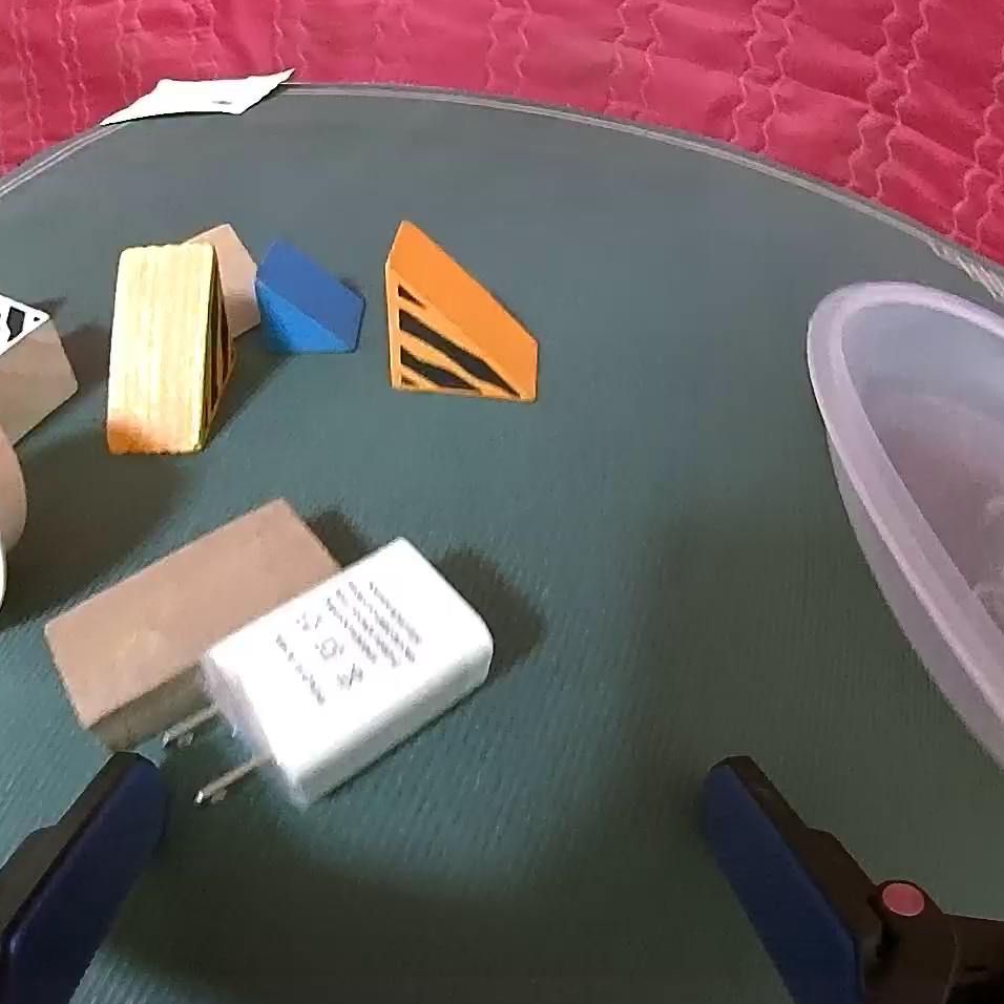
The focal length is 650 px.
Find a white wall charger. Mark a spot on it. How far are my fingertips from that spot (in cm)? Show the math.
Where the fingertips would meet: at (438, 749), depth ≈ 12.9 cm
White wall charger: at (361, 664), depth ≈ 10.8 cm
Ahead = object depth − fingertip depth = 10.8 − 12.9 = -2.1 cm
Right of the fingertips ≈ -1.3 cm
Down from the fingertips ≈ -2.1 cm
Total distance = √(ahead² + right² + down²) = √((-2.1)² + (-1.3)² + (-2.1)²) = 3.2 cm
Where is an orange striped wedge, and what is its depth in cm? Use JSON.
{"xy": [454, 322], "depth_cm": 16.1}
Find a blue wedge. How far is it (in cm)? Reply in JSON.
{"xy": [309, 301], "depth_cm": 18.3}
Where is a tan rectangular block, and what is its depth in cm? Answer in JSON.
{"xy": [183, 611], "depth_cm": 12.2}
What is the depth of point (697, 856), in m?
0.108
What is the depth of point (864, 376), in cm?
17.4
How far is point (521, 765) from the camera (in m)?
0.119
